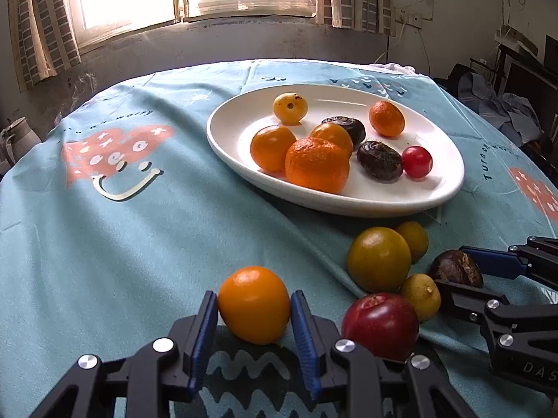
Would it be a mistake to say the red cherry tomato located at (416, 160) is farther from the camera than the yellow fruit located at (379, 256)?
No.
With view-space z negative in front of the camera, would the red cherry tomato located at (416, 160) or the yellow fruit located at (379, 256) have a z of greater magnitude? Answer the red cherry tomato located at (416, 160) or the yellow fruit located at (379, 256).
The red cherry tomato.
Which way should the camera pan to bring the red cherry tomato located at (416, 160) to the centre of the view, left or right?
Right.
Scanning the image column by column from left to right, which do you reach first, the yellow fruit located at (379, 256) or the smooth orange fruit located at (253, 301)?
The smooth orange fruit.
For someone standing opposite the camera and facing it, is the smooth orange fruit located at (253, 301) to their right or left of the yellow fruit located at (379, 256)?
Right.
